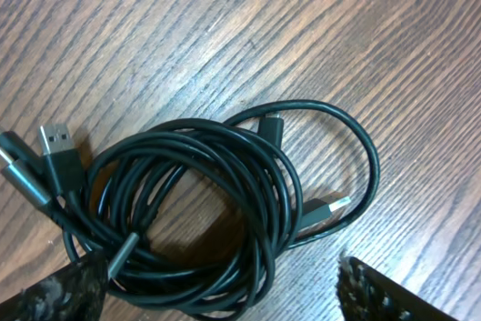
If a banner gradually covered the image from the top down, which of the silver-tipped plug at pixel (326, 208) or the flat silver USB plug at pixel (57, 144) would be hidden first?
the flat silver USB plug

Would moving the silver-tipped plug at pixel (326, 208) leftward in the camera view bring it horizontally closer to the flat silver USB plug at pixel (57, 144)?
yes

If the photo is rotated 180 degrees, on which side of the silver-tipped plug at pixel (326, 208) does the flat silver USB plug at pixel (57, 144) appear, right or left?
right

